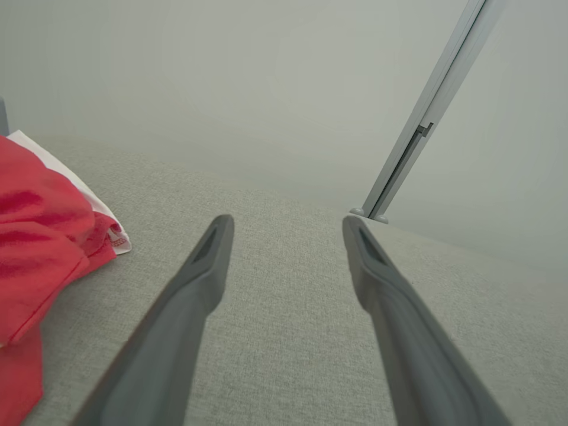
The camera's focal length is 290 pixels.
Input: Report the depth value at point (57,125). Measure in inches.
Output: Maybe 29.6 in.
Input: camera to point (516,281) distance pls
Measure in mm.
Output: 425 mm, roughly.
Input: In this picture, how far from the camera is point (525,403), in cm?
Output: I'd say 24.1 cm.
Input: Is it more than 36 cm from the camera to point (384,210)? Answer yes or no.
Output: Yes
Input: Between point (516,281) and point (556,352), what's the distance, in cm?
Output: Just about 13.8 cm.
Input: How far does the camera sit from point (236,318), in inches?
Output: Depth: 9.3 in.
